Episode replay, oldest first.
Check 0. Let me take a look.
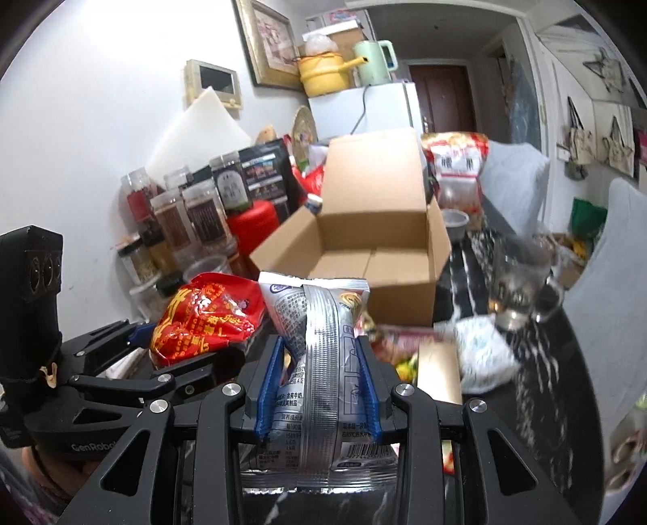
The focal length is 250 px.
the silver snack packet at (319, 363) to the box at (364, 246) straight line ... 456 millimeters
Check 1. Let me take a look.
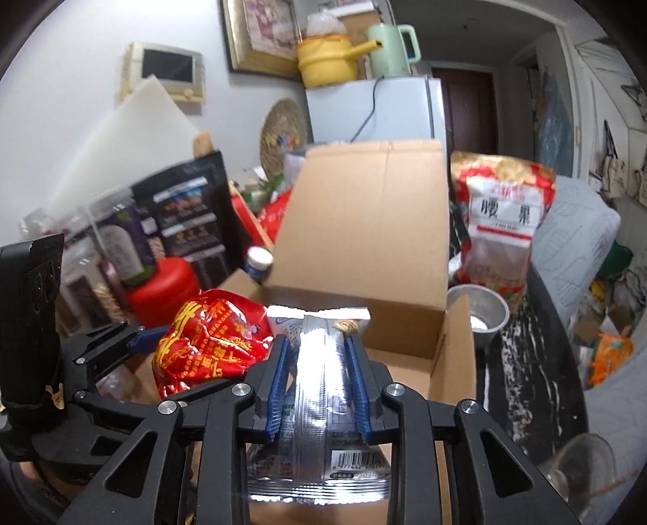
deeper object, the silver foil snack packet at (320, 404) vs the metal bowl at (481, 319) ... The metal bowl
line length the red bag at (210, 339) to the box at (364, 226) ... 230 millimeters
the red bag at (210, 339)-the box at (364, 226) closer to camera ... The red bag
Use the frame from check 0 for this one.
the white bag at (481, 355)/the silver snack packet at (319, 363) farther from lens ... The white bag
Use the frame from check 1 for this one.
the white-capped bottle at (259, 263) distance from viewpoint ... 318 millimeters
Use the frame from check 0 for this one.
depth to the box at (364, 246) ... 533 millimeters
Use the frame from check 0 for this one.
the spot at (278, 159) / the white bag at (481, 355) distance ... 524 millimeters
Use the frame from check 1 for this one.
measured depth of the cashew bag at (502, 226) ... 269 millimeters
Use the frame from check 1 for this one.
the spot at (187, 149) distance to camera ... 444 millimeters
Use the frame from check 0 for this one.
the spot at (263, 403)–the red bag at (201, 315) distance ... 85 millimeters
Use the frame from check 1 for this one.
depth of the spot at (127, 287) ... 235 millimeters
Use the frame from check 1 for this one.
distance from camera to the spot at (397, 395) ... 73 millimeters
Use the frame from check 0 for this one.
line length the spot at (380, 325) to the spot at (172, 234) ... 370 millimeters
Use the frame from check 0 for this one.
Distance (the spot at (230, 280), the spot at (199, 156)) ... 528 millimeters
